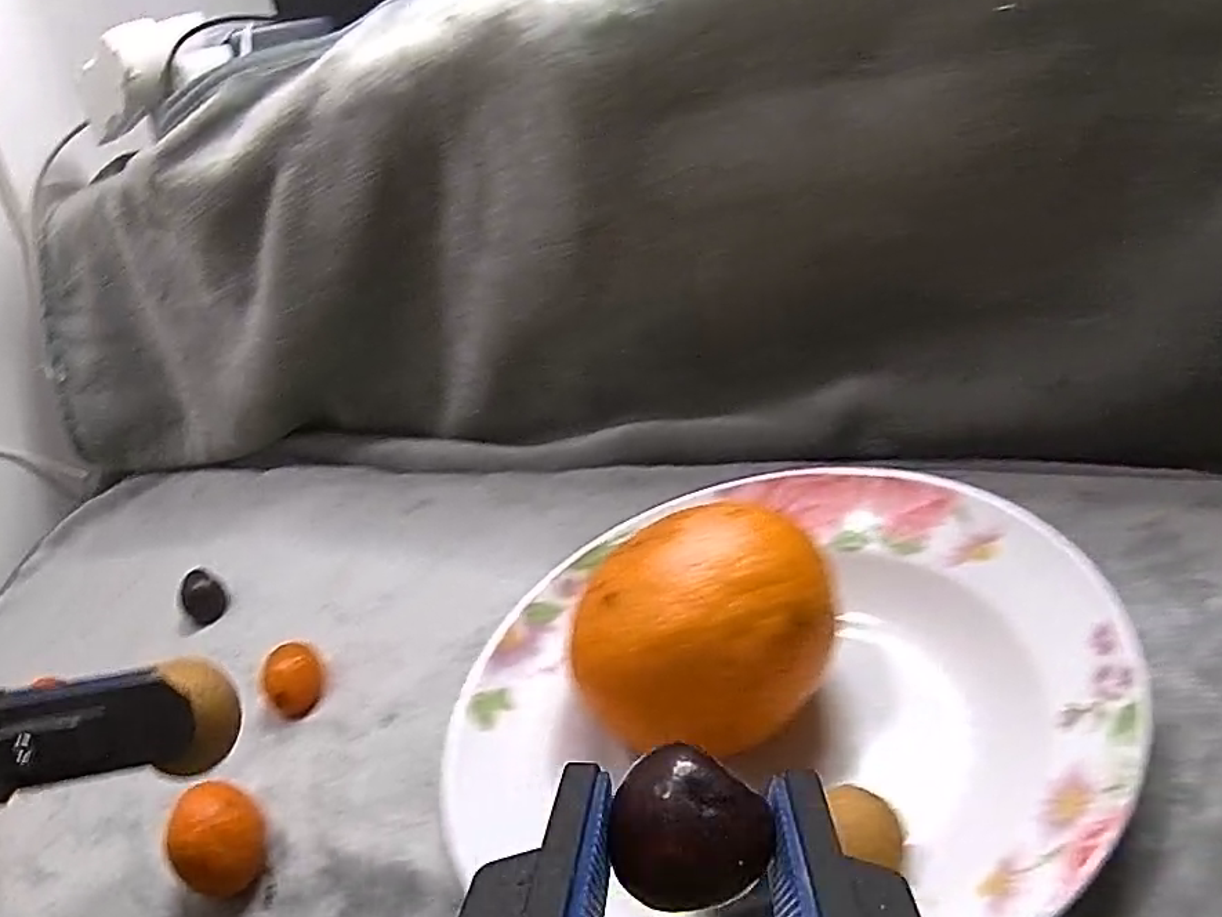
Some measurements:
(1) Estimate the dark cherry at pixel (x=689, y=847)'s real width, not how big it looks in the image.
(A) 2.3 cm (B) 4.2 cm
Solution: (A) 2.3 cm
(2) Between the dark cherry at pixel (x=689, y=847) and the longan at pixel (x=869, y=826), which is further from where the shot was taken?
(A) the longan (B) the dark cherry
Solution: (A) the longan
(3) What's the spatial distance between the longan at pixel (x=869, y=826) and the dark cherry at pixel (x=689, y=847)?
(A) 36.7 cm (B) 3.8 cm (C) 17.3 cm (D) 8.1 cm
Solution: (D) 8.1 cm
